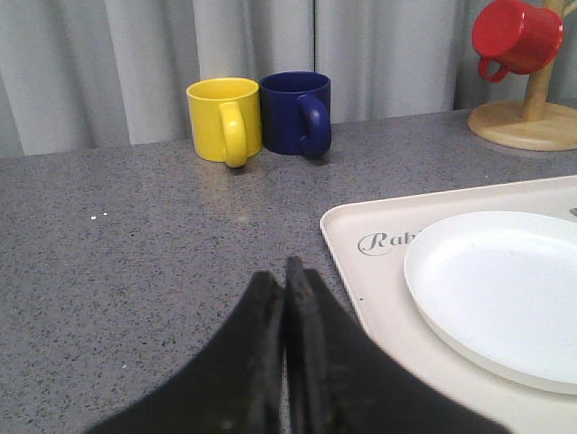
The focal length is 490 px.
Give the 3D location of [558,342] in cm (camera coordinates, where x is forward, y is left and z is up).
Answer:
(33.3, -17.7, -8.2)

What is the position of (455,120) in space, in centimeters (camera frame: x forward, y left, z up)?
(67.7, -22.9, 13.4)

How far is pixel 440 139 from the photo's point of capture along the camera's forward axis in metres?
0.627

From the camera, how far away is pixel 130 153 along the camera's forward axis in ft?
2.088

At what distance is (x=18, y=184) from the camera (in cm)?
57.6

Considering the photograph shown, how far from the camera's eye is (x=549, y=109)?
0.661 metres

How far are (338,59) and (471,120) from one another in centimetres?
19.2

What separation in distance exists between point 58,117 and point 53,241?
234mm

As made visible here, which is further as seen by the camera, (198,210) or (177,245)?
(198,210)

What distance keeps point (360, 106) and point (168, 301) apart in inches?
16.65

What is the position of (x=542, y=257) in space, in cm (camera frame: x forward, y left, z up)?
(40.7, -20.6, -3.3)

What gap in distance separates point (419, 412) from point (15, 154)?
0.723 metres

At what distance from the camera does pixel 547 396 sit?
0.989 feet

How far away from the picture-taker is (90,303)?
15.39 inches

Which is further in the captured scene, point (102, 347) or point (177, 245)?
point (177, 245)

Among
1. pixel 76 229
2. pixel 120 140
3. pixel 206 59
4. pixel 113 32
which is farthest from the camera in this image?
pixel 120 140

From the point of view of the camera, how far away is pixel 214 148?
0.590m

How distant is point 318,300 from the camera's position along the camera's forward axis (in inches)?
3.98

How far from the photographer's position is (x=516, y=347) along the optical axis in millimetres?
331

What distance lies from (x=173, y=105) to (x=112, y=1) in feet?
0.475

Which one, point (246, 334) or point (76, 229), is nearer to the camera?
point (246, 334)

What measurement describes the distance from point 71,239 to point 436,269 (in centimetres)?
33.3

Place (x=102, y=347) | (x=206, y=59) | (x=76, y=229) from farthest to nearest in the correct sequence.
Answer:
(x=206, y=59) → (x=76, y=229) → (x=102, y=347)
